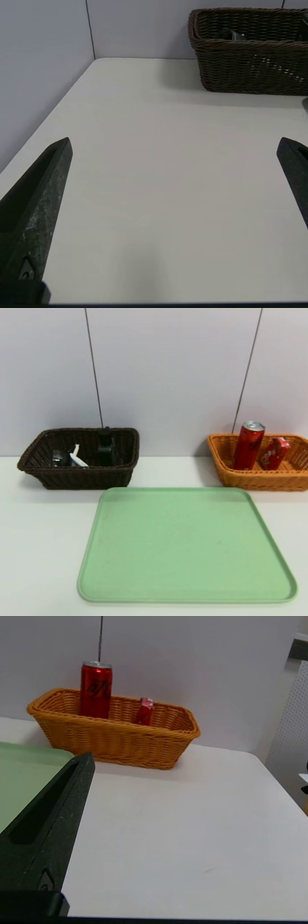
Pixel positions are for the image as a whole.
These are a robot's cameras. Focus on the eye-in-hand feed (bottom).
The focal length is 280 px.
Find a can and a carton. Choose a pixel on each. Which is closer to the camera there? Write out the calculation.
Can: at (96, 690), depth ~ 48.9 cm
Carton: at (144, 711), depth ~ 56.1 cm
Compare the depths: 48.9 < 56.1
Answer: can
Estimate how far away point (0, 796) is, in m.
0.352
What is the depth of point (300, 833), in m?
0.408
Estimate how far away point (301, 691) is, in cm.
130.0
